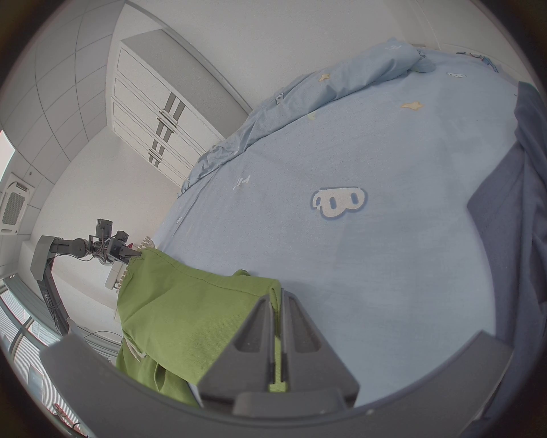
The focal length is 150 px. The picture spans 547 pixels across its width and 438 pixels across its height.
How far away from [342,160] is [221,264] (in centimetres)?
19.7

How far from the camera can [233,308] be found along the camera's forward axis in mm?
110

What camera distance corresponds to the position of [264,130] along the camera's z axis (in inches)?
16.52

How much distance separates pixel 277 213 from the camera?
0.171 metres

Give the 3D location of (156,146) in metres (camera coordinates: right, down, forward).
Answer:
(-1.452, -0.908, 1.439)

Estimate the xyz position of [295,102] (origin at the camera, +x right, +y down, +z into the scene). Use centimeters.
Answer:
(6.5, -32.6, 34.4)

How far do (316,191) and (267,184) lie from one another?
96 millimetres

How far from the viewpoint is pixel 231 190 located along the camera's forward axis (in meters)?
0.320

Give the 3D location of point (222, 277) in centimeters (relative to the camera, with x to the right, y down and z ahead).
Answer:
(-5.5, 6.3, 15.0)

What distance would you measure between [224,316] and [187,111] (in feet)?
4.847

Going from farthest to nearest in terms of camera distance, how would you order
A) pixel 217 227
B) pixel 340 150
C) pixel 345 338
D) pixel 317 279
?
pixel 217 227, pixel 340 150, pixel 317 279, pixel 345 338

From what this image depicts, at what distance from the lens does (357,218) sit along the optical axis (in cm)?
10.6

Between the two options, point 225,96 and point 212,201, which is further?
point 225,96

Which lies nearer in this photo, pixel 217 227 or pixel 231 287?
pixel 231 287

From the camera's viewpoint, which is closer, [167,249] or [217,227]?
[217,227]

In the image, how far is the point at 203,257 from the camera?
0.225 m

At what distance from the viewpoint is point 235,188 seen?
312 millimetres

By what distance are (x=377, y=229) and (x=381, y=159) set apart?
7.8 cm

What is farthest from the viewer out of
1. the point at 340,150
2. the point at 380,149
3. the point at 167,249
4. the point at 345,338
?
the point at 167,249

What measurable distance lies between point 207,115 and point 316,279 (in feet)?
4.672

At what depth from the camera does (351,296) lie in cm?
7.9

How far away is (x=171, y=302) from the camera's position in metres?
0.156

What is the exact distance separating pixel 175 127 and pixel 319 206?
1.661 m
